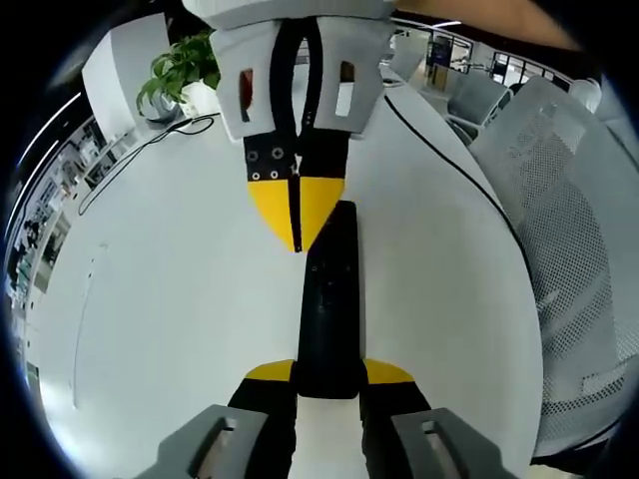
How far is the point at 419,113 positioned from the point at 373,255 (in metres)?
0.379

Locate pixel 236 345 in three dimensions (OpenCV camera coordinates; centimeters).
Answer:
(-6.9, 6.5, 13.4)

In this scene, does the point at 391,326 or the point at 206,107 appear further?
the point at 206,107

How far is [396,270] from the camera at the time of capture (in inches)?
6.29

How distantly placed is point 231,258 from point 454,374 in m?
0.203

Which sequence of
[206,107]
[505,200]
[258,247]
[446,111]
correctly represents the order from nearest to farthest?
[258,247], [505,200], [206,107], [446,111]

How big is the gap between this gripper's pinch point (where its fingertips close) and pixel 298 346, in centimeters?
2.5

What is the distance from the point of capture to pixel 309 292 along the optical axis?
14.2cm

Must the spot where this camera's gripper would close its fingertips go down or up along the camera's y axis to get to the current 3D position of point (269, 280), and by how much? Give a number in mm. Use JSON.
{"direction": "up", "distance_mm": 31}

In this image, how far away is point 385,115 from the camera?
323 millimetres

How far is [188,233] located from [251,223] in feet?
0.261

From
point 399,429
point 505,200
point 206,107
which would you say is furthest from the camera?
point 206,107

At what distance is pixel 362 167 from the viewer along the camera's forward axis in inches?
9.03

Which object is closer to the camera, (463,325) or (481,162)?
(463,325)

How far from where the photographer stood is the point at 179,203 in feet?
0.730

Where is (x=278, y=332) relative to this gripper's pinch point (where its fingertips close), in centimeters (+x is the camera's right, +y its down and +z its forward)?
(-3.5, 0.3, 1.5)

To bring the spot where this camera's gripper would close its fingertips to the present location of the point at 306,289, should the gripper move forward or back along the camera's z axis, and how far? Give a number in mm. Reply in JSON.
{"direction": "forward", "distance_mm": 20}

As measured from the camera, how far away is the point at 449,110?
3.382 feet

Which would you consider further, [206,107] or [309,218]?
[206,107]

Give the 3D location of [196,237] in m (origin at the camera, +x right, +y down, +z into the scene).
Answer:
(-0.141, -0.020, 0.189)

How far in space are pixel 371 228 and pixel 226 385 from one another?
0.175 metres

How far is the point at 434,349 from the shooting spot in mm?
126

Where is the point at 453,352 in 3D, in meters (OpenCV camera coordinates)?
(0.089, 0.070, 0.123)

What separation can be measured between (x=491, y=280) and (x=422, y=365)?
0.330 ft

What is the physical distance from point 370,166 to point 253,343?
0.220 metres

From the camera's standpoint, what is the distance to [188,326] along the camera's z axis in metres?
0.140

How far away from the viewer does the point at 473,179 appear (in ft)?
0.725
